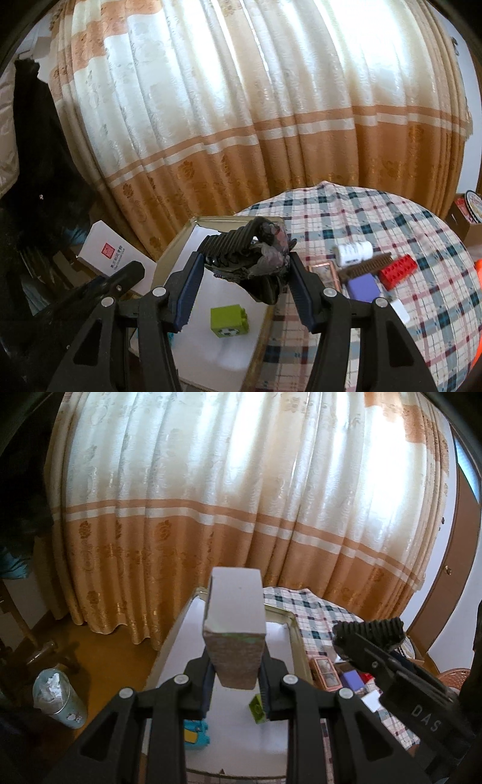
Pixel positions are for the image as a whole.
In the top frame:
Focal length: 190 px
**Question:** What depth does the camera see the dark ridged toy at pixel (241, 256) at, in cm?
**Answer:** ~9.3 centimeters

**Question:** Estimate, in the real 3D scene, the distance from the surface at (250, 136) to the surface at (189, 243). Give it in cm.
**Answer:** ~38.5 centimeters

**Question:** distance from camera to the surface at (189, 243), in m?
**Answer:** ~0.360 meters

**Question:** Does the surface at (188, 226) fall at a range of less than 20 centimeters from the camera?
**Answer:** Nope

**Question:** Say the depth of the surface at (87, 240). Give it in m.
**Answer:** ~0.111 meters

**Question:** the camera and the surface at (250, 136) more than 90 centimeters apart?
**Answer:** Nope

